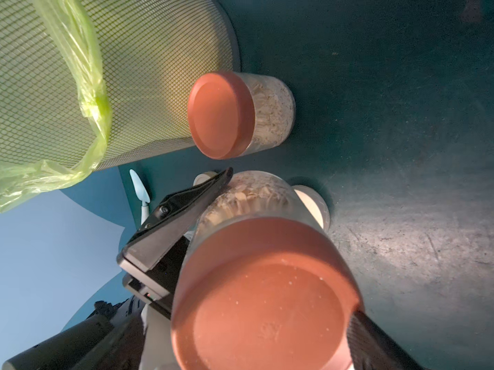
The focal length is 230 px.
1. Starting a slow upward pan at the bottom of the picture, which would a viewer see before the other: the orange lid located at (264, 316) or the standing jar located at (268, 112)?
the orange lid
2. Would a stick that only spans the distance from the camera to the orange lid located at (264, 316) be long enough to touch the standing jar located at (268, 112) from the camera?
no
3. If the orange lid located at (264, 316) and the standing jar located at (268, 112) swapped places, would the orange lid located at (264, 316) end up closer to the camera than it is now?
no
